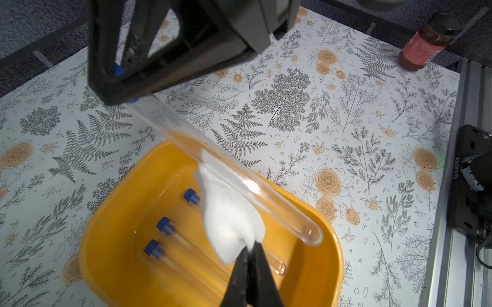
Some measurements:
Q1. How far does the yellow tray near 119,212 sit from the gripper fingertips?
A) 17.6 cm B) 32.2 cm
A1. A)

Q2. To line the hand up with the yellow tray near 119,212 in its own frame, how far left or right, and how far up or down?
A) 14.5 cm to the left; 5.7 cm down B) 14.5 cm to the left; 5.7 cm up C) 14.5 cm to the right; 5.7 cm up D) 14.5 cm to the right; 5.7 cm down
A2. A)

